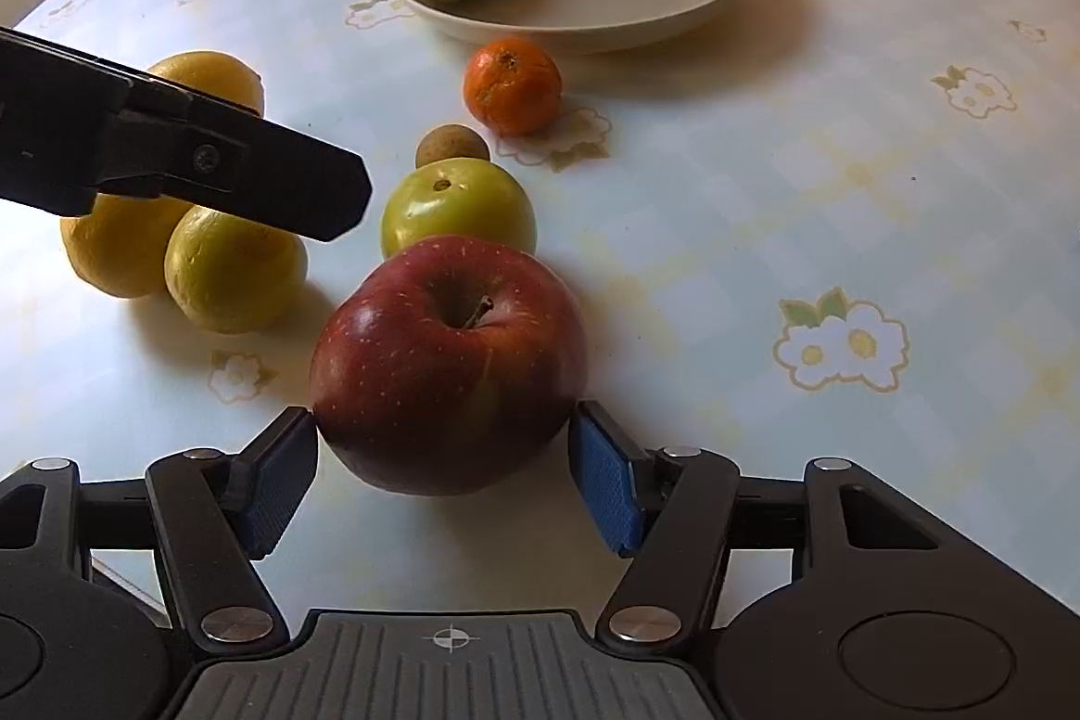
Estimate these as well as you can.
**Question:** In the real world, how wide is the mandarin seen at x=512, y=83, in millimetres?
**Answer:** 38 millimetres

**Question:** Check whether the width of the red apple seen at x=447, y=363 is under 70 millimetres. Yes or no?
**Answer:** yes

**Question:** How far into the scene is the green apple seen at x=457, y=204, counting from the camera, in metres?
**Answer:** 0.20 metres

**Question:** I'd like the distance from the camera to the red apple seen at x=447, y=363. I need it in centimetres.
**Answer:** 13 centimetres

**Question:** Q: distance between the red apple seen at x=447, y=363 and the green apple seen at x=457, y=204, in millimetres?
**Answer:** 79 millimetres

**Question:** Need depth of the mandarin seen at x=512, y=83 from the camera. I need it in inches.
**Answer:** 10 inches

